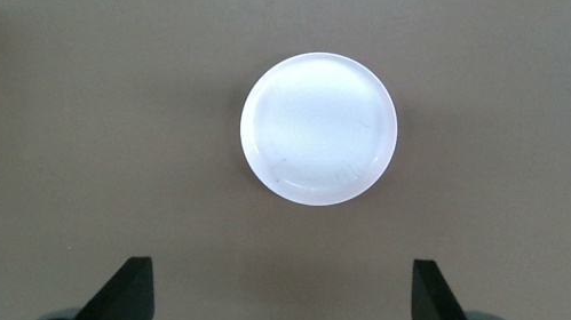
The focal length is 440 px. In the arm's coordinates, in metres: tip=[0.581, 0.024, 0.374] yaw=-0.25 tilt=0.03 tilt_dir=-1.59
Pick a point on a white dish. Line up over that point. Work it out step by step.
White dish: pixel (319, 119)
Spot straight below the gripper: (301, 113)
Gap right in the image ≈ 0.021 m
Gap up in the image ≈ -0.007 m
Image right, in the arm's axes = (cos(yaw), sin(yaw)) = (cos(-0.25), sin(-0.25)) = (0.969, -0.247)
Image up, in the arm's axes = (-sin(yaw), cos(yaw)) = (0.247, 0.969)
Move = gap right * image right + gap up * image up = 0.021 * (0.969, -0.247) + (-0.007) * (0.247, 0.969) = (0.019, -0.012) m
New position = tip + move = (0.581, 0.024) + (0.019, -0.012) = (0.600, 0.012) m
Distance to move = sqrt(0.019^2 + (-0.012)^2) = 0.022 m
Lined up before the move (within 0.02 m)? 0.022 >= 0.02, so no
